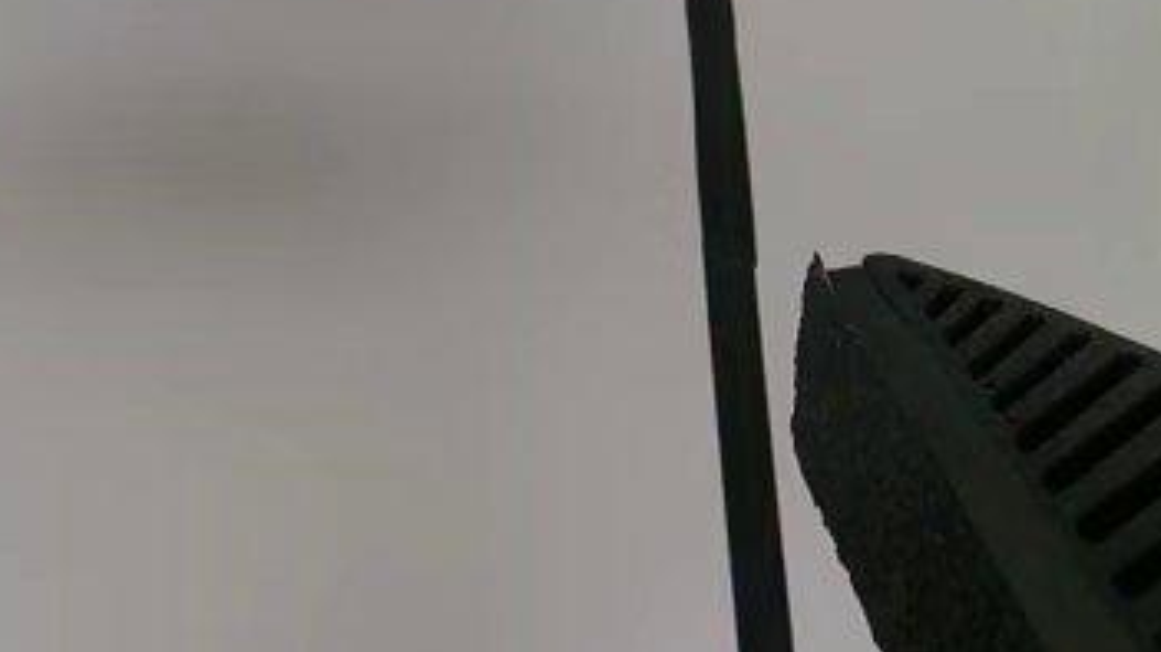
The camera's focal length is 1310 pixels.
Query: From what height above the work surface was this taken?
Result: 437 mm
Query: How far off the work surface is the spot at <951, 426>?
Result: 353 mm
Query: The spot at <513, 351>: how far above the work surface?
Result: 0 mm
